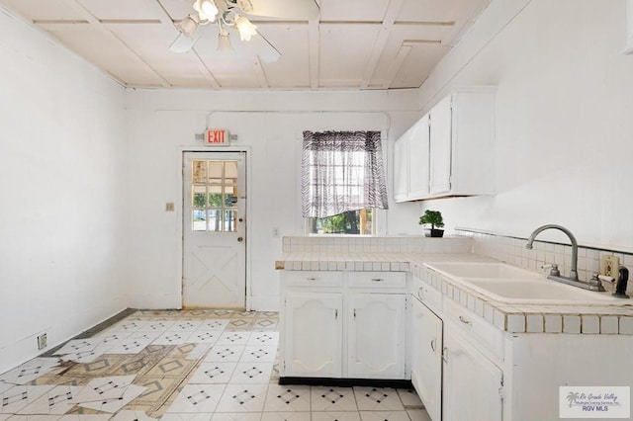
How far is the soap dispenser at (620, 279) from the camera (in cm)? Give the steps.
Opposite edges: (621, 265), (621, 297)
Actual span ≈ 12.3 cm
Apparent span = 297 − 265 = 32 px
Focal length ≈ 320 px
Depth = focal length × actual span ÷ apparent span = 320 × 12.3 ÷ 32 = 123.0 cm
